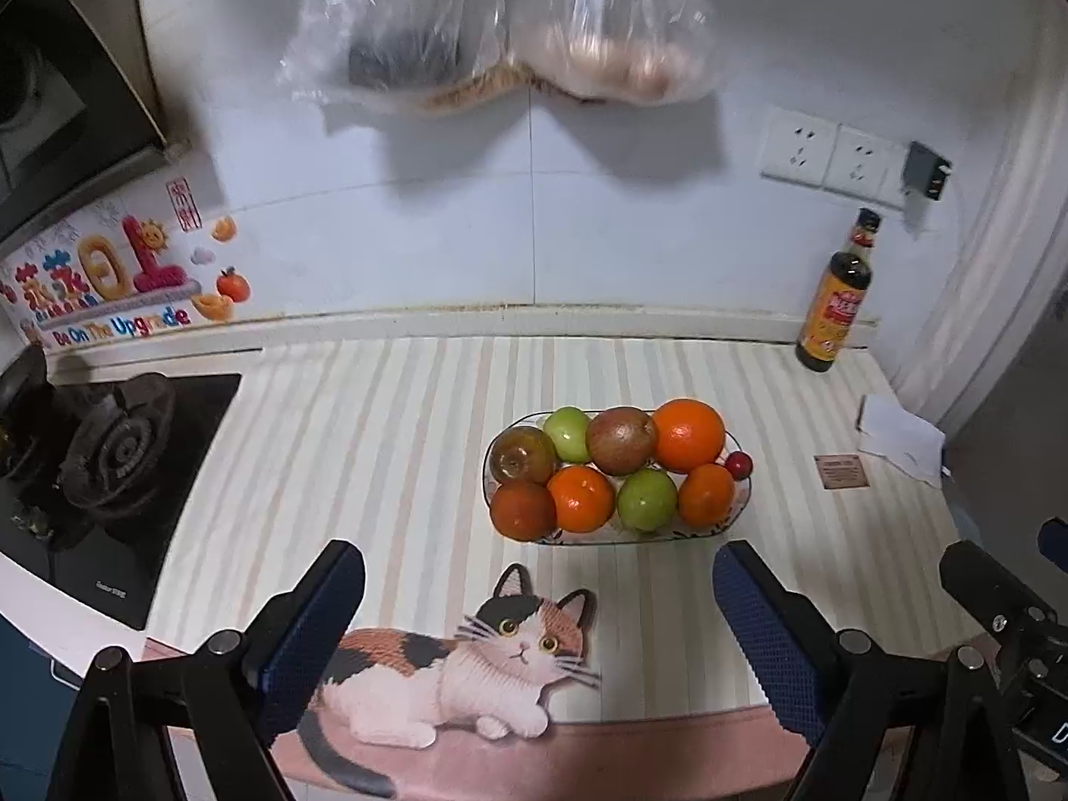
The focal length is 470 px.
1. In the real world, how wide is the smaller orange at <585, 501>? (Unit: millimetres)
55 millimetres
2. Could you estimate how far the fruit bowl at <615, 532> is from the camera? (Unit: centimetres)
42.8 centimetres
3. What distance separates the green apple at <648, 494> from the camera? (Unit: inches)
16.0 inches
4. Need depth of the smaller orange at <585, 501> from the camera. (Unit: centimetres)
40.6 centimetres
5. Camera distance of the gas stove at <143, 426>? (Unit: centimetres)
50.0 centimetres
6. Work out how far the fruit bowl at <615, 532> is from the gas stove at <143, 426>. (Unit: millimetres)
657 millimetres
